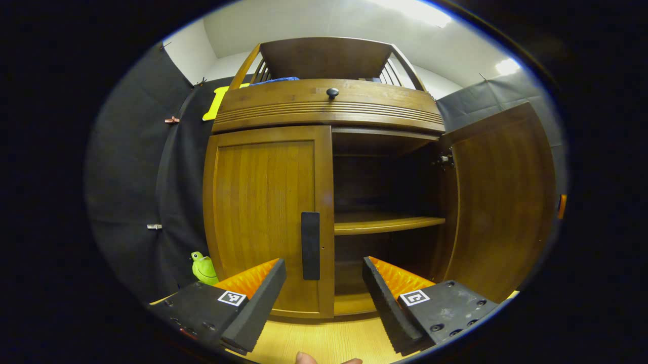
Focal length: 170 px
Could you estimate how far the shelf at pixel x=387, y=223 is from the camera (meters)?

It's 0.31 meters away.

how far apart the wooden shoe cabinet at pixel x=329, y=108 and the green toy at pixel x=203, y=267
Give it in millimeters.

I get 667 millimeters.

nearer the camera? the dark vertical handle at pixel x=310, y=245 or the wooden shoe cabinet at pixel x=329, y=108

That's the dark vertical handle.

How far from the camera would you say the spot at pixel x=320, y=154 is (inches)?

Roughly 12 inches.

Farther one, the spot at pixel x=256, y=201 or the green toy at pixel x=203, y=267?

My answer is the green toy at pixel x=203, y=267.

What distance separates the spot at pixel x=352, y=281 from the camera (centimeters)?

I'd estimate 49 centimeters.

